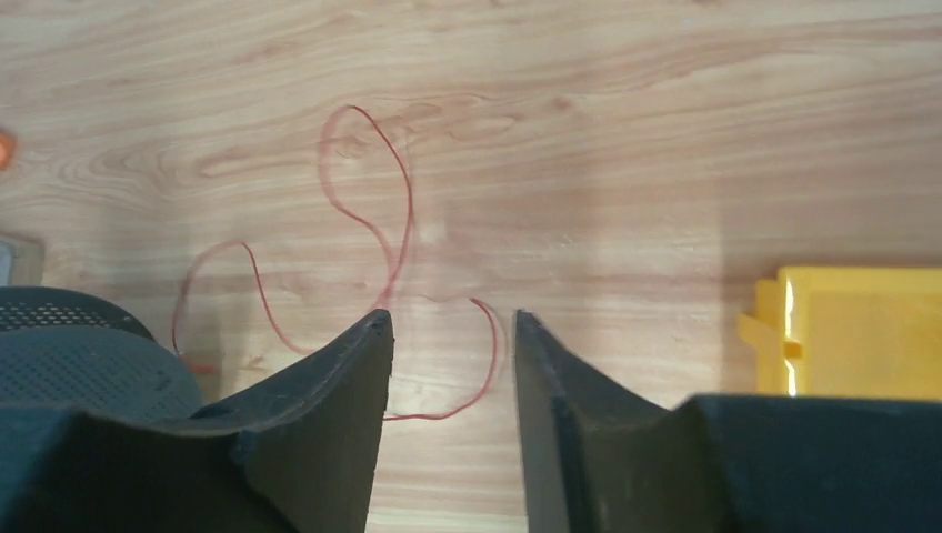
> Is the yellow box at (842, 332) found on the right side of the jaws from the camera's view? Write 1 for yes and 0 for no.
1
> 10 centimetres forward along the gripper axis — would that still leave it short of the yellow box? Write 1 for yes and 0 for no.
0
